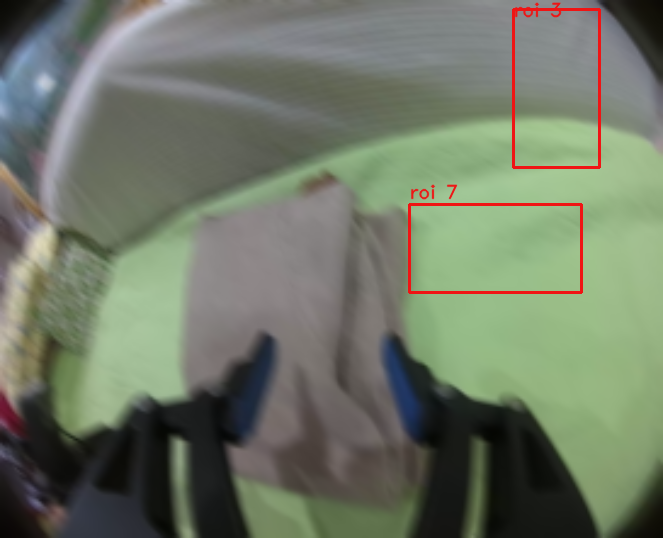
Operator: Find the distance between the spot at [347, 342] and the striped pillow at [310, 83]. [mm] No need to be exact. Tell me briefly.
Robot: approx 254 mm
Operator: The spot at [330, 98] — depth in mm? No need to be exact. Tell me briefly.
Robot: The camera is 231 mm from the spot at [330, 98].
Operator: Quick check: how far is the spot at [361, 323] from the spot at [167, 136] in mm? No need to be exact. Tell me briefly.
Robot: Approximately 335 mm.
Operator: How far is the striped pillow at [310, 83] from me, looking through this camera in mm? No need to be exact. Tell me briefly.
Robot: The depth is 215 mm.
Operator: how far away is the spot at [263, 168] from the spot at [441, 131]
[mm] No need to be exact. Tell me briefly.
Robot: My estimate is 230 mm.
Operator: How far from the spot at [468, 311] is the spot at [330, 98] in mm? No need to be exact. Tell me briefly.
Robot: 248 mm
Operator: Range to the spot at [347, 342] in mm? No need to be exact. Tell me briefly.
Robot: I'd say 186 mm.
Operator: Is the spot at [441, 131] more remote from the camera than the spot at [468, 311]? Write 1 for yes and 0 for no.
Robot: 1
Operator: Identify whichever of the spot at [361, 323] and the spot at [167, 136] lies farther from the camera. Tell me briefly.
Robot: It would be the spot at [167, 136].
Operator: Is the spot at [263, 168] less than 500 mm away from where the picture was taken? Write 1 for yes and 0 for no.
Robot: 1
